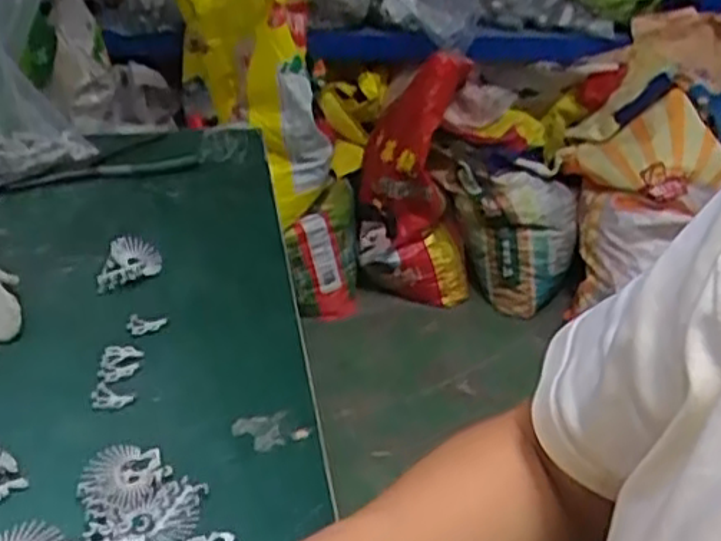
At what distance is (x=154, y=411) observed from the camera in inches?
20.22

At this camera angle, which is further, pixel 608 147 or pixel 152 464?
pixel 608 147

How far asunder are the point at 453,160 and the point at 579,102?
0.330m

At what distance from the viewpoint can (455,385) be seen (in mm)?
1742

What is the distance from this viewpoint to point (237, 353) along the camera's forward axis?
58.3 cm

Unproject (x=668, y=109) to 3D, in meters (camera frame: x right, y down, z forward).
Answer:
(0.687, -0.358, 1.801)

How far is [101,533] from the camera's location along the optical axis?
422mm

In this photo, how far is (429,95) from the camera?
1.723 metres

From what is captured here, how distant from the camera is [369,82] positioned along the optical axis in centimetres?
195.8

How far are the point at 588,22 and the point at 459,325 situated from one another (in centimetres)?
78.0

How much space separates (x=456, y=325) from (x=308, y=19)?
76.8 cm

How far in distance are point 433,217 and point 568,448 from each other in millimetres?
1583

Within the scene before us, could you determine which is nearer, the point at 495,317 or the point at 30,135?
the point at 30,135

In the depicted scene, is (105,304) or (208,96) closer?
(105,304)

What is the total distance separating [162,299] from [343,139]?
1312 millimetres

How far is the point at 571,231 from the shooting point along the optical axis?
6.367ft

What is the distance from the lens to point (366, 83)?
1.959 m

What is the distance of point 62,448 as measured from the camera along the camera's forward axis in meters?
0.482

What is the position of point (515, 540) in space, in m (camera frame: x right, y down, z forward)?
(0.072, 0.125, 0.374)

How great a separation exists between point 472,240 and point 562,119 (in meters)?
0.387

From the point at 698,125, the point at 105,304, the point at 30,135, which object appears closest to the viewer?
the point at 105,304

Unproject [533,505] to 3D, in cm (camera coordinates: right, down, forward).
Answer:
(8.3, 11.2, 38.5)

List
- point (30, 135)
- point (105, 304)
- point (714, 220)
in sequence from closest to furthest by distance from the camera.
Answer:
point (714, 220) → point (105, 304) → point (30, 135)
